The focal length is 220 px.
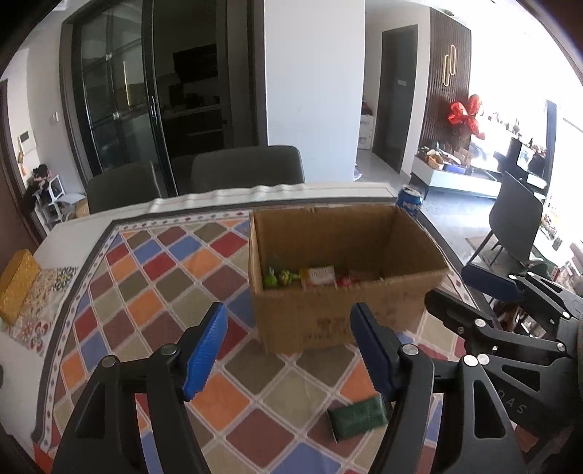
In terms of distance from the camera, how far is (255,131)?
1.225 m

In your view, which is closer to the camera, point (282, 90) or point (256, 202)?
point (256, 202)

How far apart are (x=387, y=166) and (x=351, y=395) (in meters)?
3.102

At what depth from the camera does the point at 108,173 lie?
641 mm

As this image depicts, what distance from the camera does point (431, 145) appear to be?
1.988 m

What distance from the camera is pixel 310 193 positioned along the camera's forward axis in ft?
2.102

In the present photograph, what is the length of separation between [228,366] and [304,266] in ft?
0.661

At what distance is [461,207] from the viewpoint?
2.015 m

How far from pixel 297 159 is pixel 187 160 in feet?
9.011

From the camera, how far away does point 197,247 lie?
0.468m

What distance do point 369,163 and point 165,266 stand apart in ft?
9.744

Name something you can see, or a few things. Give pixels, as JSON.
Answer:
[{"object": "patterned mat", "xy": [47, 295]}, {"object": "yellow box", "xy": [18, 284]}]

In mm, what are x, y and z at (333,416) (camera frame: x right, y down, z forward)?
(56, 211, 218)

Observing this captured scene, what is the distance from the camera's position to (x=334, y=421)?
0.213 metres

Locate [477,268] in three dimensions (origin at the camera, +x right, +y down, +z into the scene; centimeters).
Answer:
(15.0, 1.6, 13.1)

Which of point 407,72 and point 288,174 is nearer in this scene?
point 288,174

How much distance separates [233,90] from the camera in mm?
1164

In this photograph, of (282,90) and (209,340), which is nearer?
(209,340)
